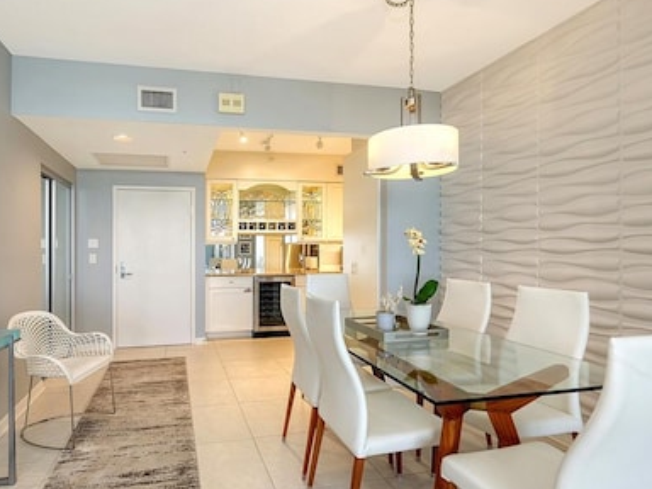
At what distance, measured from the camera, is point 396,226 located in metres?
3.80

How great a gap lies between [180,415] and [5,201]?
190cm

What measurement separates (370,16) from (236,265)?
3763mm

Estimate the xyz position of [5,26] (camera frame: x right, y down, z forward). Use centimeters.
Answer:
(-199, -136, 221)

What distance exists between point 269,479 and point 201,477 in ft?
1.18

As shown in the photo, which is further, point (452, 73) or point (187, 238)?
point (187, 238)

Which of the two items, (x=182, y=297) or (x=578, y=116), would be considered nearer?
(x=578, y=116)

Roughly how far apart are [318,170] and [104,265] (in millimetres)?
3189

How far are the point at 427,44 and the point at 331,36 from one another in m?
0.69

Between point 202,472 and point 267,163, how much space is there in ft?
14.1

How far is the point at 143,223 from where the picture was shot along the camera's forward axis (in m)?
4.52

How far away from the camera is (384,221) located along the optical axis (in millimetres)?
3823

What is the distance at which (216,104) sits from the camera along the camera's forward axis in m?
3.03

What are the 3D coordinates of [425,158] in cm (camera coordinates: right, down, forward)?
(46, -41, 205)

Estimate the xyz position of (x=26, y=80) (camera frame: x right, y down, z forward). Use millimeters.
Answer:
(-2132, -1166, 2543)

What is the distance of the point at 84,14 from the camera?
2.19 m

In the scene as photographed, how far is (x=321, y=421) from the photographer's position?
2065 millimetres

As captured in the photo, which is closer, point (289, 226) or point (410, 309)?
point (410, 309)

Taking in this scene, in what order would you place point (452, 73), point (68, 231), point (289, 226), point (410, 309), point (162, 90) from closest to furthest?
point (410, 309) → point (162, 90) → point (452, 73) → point (68, 231) → point (289, 226)

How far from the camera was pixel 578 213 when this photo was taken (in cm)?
269

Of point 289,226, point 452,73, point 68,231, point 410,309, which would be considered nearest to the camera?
point 410,309

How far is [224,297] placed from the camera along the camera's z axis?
5.09 meters

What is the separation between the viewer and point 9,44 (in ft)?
7.90
